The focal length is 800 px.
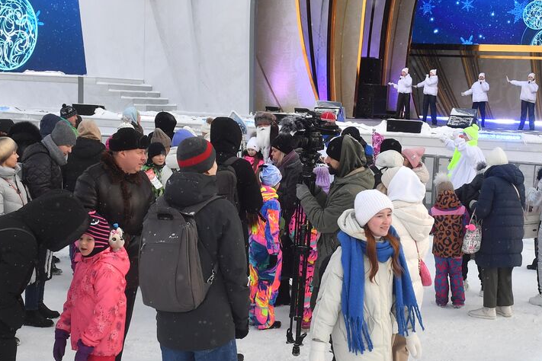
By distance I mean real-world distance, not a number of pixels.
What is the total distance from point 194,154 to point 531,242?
7.29m

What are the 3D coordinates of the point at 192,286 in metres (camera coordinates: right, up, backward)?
(-0.30, -0.41, -3.14)

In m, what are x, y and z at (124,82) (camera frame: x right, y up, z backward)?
(-3.35, 2.26, -19.06)

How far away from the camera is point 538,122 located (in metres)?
22.9

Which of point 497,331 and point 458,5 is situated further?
point 458,5

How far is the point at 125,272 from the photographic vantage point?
13.4 ft

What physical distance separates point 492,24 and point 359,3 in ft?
13.3

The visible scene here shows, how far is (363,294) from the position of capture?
11.5 ft

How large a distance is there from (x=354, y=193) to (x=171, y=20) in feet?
49.4

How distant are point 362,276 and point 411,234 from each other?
2.60 feet

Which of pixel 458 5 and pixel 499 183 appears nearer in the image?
pixel 499 183

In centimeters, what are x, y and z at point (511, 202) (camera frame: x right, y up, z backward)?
(191, -18, -621)

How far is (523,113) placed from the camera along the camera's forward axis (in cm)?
1995

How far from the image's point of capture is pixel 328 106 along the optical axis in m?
17.9

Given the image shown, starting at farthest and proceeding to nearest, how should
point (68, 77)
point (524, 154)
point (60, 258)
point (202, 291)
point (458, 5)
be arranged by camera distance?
point (458, 5) → point (68, 77) → point (524, 154) → point (60, 258) → point (202, 291)

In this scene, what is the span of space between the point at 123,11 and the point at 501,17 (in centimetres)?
1067

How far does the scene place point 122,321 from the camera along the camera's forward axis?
4.03 m

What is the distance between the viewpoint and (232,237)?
10.5 ft

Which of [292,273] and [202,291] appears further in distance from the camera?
[292,273]

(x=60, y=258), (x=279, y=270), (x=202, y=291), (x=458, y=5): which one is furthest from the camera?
(x=458, y=5)

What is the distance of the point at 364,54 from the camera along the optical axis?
2289 centimetres

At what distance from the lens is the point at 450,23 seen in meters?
23.5

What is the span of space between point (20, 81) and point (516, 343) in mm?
15543
